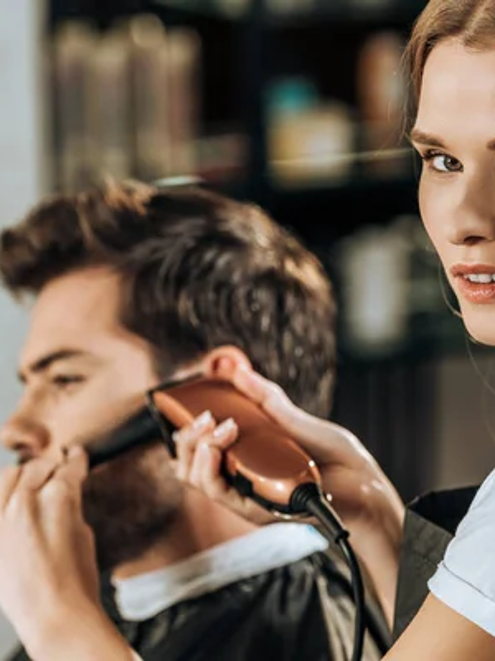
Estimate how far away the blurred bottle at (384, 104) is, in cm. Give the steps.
Endpoints: (380, 31), (383, 177)
True size: about 34.4 cm
Apparent size = sqrt((383 - 380)^2 + (177 - 31)^2) = 146 px
Focal length: about 1420 px
Depth = focal length * true size / apparent size = 1420 * 34.4 / 146 = 334.6 cm
